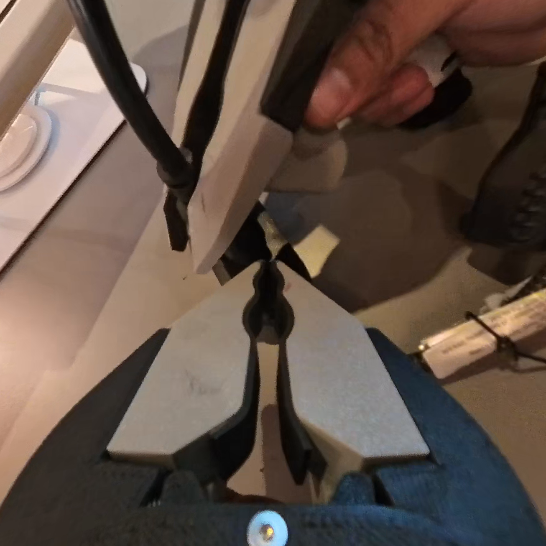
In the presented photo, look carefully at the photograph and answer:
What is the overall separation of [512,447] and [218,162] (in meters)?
0.149

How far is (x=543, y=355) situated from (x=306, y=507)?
0.131m

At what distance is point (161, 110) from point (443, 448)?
27.4 centimetres

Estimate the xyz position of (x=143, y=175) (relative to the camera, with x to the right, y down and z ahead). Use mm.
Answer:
(-90, -66, 239)

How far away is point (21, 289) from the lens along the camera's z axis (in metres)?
0.233

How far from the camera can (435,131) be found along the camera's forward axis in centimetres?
18.5

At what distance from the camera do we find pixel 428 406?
7.2 cm

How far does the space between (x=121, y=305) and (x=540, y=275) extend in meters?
0.205

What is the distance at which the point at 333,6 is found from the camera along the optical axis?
0.089m

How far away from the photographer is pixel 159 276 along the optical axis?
203 millimetres

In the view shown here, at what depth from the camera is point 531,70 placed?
184 millimetres

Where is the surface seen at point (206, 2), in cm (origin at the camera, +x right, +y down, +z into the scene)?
(-2.6, -10.4, 14.0)

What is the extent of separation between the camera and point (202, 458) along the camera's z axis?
64 millimetres

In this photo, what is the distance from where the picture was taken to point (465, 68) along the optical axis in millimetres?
195

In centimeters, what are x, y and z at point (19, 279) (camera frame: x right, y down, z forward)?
(-17.9, 0.7, 23.7)

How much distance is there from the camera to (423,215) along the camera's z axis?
0.169 meters

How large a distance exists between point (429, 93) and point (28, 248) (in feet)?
0.887
